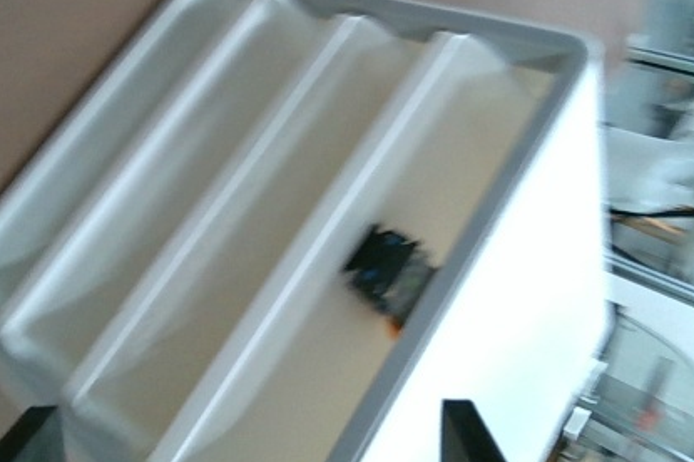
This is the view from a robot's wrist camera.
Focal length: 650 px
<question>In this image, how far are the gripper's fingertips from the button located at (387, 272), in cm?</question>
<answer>Estimated at 17.2 cm.</answer>
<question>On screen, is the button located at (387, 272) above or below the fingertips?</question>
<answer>In the picture, the button located at (387, 272) is above the fingertips.</answer>
